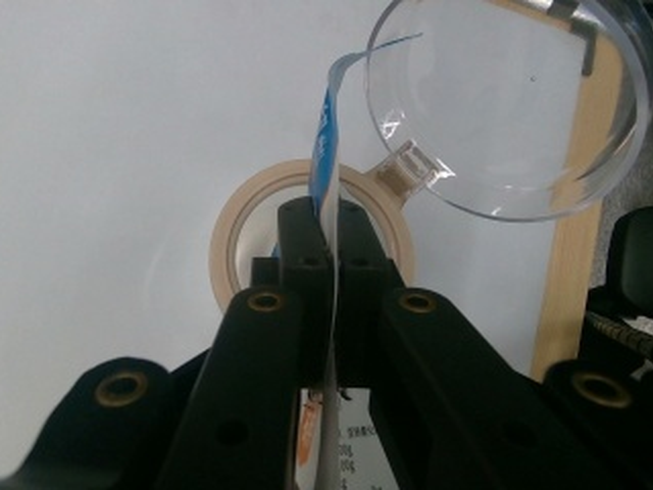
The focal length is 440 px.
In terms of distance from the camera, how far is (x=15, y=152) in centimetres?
23.6

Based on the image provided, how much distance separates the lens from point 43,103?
24.4 centimetres

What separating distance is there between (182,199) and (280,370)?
0.691 ft

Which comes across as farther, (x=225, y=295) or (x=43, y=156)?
(x=43, y=156)

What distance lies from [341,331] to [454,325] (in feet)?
0.08

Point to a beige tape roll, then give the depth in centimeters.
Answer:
(233,239), 16.4 centimeters

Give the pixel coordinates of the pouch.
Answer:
(327,145)

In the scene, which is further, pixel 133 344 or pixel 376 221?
pixel 133 344

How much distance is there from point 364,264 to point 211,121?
204 millimetres

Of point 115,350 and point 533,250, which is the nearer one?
point 115,350

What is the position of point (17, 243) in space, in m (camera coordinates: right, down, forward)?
(-0.171, -0.001, 0.230)

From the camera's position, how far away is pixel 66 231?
23.6 cm

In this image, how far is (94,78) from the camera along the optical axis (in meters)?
0.25

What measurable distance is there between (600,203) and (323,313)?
301 mm

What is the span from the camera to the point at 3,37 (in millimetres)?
244

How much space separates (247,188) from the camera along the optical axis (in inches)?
6.60

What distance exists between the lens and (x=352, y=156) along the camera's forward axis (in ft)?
0.92

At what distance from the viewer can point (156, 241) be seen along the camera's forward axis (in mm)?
246

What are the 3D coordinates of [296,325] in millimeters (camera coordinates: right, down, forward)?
(-5, 13, 73)
